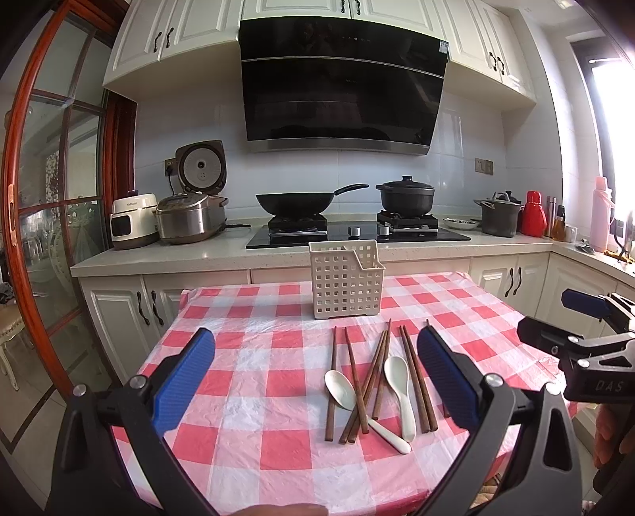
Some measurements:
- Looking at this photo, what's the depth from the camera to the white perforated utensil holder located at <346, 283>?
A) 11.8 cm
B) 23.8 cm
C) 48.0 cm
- C
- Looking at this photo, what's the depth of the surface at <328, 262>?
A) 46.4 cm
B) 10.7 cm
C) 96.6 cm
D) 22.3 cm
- A
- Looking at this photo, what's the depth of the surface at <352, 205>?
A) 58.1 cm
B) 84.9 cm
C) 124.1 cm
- C
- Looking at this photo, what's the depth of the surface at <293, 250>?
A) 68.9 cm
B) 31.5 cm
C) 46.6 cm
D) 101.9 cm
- A
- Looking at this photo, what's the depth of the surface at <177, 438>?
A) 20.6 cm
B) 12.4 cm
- A
